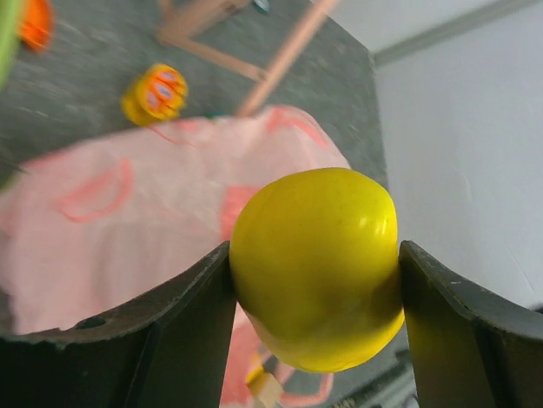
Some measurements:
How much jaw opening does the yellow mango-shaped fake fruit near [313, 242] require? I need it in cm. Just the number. 5.5
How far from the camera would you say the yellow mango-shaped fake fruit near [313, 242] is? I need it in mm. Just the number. 116
